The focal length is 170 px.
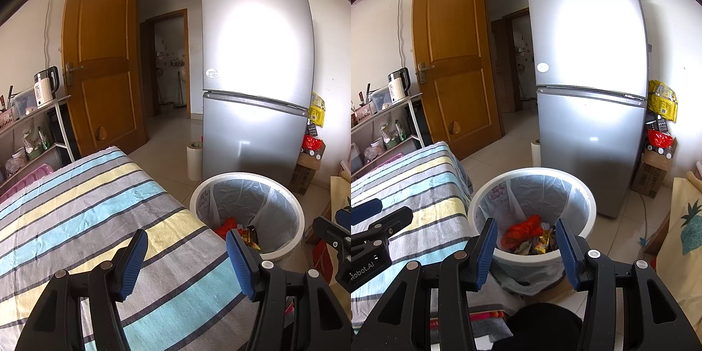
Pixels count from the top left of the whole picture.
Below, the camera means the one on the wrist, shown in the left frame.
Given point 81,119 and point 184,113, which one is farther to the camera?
point 184,113

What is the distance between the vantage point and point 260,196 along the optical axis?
39.0 cm

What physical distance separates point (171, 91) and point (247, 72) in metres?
3.19

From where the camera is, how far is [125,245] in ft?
0.67

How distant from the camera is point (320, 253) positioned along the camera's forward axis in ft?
1.61

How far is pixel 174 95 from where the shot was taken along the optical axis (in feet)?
11.46

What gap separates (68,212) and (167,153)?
1352mm

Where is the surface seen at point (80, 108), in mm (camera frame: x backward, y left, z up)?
(-1051, 732, 522)

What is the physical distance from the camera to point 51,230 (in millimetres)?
228

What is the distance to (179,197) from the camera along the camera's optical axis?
41.19 inches

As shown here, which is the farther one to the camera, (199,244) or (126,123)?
(126,123)

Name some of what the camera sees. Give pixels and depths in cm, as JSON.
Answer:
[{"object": "wooden door", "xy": [103, 75], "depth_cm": 110.7}]

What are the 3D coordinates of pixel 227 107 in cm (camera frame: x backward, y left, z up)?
(-66.2, -22.0, 30.2)

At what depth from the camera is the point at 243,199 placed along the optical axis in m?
0.42

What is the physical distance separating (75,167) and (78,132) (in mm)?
890

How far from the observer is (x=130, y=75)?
4.411 ft

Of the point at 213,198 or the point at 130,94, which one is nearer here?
the point at 213,198

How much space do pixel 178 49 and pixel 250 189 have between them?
3785 mm
